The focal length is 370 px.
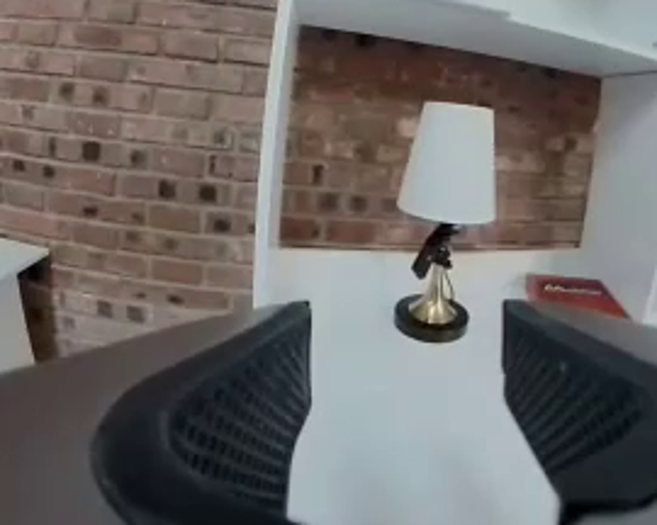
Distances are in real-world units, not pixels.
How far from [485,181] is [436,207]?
87 millimetres

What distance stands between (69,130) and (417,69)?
0.753 meters

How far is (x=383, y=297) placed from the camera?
29.16 inches

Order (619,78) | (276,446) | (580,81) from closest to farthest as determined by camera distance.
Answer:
1. (276,446)
2. (619,78)
3. (580,81)

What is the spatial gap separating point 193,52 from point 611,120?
0.913m

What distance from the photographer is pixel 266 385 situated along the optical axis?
0.092m

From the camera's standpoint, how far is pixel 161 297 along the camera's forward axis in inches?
33.39

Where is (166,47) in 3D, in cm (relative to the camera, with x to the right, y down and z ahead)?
(-34.3, -39.6, 63.5)

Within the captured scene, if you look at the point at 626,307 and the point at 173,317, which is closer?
the point at 626,307

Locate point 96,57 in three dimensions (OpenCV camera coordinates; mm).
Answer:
(-500, -372, 636)

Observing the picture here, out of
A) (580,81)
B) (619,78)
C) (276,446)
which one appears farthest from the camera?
(580,81)

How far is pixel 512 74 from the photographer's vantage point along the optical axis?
0.675m

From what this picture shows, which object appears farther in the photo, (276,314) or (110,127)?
(110,127)

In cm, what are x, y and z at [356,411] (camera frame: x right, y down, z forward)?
(3.0, 18.5, 47.4)

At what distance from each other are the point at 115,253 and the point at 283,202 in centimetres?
39.1

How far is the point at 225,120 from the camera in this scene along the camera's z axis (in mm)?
698

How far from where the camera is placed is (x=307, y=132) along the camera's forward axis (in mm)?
713

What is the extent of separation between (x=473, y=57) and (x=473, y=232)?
408 mm

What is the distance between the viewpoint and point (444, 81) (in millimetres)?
678

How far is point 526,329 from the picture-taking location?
0.089m

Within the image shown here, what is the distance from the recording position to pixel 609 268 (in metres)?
0.689

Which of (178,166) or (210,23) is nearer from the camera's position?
(210,23)

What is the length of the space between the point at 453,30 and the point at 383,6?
142 millimetres
